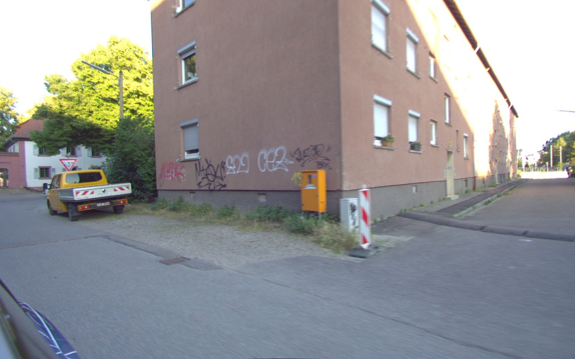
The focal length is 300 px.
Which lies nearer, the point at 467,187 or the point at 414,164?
the point at 414,164

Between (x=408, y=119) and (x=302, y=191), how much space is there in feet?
17.9

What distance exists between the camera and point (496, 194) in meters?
17.4

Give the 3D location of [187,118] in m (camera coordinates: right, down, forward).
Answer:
(-3.61, -2.19, 11.22)

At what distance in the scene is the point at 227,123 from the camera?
31.7ft

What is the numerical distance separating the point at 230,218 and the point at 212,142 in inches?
109

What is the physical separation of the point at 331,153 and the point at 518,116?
2031 inches

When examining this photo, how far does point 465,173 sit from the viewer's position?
17.2 meters

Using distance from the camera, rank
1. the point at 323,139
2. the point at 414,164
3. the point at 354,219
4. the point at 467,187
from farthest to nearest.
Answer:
the point at 467,187 > the point at 414,164 > the point at 323,139 > the point at 354,219

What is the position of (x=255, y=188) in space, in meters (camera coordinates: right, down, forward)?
(-0.81, 0.30, 8.88)

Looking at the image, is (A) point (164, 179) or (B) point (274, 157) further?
(A) point (164, 179)

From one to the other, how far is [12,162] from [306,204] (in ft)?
152

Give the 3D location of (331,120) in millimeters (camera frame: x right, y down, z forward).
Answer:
(1148, -1343, 7105)

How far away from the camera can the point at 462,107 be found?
16.9 meters

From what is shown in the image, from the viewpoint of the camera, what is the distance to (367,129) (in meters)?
7.89

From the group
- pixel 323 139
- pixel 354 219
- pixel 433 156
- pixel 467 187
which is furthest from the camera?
pixel 467 187

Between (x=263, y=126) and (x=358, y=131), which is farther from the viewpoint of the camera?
(x=263, y=126)

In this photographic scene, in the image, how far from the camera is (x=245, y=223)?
8.43 meters

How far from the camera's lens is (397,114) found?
950 centimetres

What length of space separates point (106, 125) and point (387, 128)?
32591 mm

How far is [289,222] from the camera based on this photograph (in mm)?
7628

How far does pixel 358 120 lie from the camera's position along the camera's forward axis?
754 centimetres

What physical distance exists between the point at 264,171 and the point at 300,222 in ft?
7.22
